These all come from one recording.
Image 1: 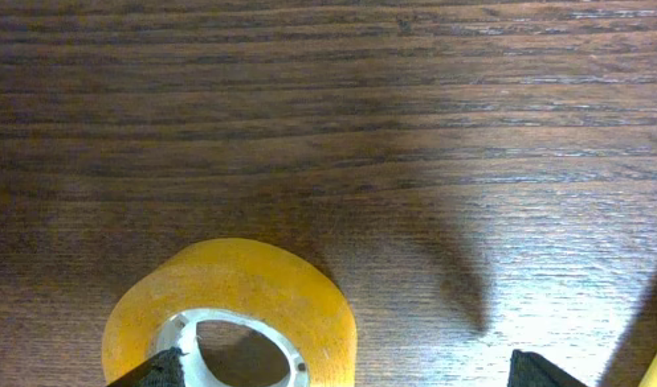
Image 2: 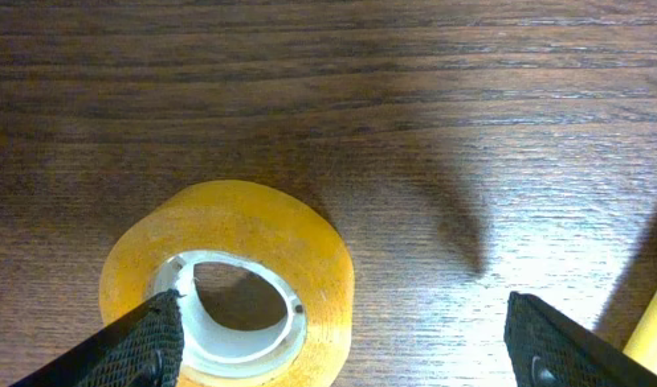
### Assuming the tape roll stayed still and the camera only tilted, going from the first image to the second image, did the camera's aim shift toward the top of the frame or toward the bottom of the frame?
toward the bottom of the frame

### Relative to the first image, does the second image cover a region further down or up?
down

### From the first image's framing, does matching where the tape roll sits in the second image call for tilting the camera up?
no

